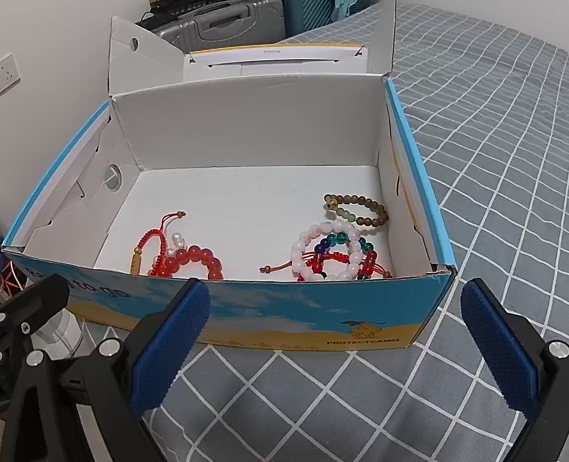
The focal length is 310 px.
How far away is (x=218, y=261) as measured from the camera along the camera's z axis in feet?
0.95

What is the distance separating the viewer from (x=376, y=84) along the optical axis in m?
0.28

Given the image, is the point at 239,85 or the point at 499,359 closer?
the point at 499,359

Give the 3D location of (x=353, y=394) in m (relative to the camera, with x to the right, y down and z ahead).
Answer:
(0.046, 0.123, 0.205)

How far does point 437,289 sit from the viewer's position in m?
0.15

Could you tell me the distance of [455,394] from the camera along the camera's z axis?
18.8 centimetres

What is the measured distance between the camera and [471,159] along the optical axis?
36.0 cm

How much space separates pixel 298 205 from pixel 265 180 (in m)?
0.06

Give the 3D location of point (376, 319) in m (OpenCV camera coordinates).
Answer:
(0.054, 0.055, 0.179)

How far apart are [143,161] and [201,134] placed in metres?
0.11

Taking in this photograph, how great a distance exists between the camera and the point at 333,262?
283 mm

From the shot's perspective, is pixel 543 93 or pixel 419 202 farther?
pixel 543 93

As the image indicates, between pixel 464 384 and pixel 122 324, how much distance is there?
0.945ft

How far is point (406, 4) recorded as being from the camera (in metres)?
0.90

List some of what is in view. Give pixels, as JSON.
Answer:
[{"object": "pink-white bead bracelet", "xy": [331, 249]}, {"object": "red glass-bead bracelet", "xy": [195, 255]}, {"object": "brown wooden-bead bracelet", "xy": [356, 209]}]

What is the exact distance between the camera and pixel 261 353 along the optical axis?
0.787ft

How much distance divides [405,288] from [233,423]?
16.4 centimetres

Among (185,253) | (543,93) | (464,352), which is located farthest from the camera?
(543,93)
